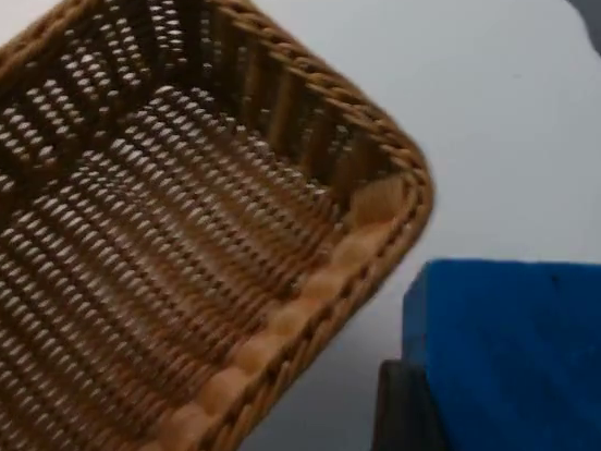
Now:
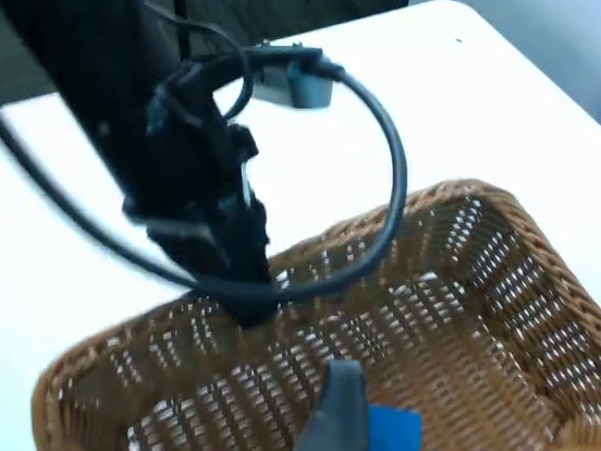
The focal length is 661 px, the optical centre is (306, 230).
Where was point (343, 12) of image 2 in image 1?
out of view
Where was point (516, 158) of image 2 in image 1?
out of view
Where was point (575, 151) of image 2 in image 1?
out of view
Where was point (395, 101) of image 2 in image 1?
out of view
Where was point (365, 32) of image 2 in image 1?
out of view
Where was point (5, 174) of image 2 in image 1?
out of view
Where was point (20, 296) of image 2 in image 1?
out of view
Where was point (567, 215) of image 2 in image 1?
out of view
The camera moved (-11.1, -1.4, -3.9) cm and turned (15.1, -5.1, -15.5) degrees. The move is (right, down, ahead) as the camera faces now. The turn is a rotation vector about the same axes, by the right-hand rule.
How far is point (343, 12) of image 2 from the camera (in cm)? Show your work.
Match in image 1: out of view, so can't triangulate
Depth ~ 206.1 cm
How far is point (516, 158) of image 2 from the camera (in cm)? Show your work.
Match in image 1: out of view, so can't triangulate
Depth ~ 66.9 cm
